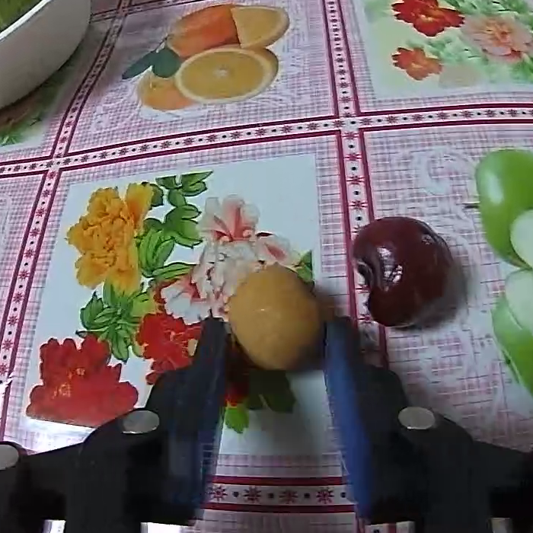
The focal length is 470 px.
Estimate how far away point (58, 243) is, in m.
0.166
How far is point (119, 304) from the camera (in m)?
0.147
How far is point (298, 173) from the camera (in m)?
0.164
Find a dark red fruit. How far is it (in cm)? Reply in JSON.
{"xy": [403, 271], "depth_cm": 11.5}
